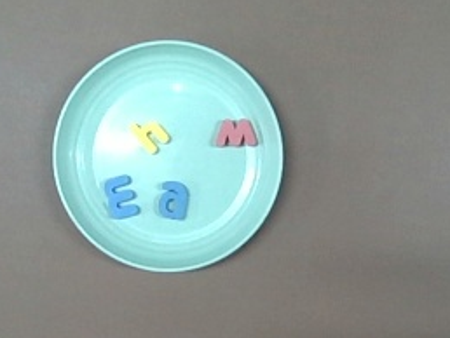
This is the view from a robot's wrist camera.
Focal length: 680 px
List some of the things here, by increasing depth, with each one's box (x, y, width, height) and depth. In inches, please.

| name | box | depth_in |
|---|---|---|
| red letter m | [215, 118, 43, 28] | 23.6 |
| yellow letter | [129, 120, 42, 35] | 23.7 |
| mint green plate | [52, 40, 231, 232] | 23.9 |
| blue letter | [159, 181, 31, 39] | 23.9 |
| blue letter | [105, 174, 35, 46] | 24.0 |

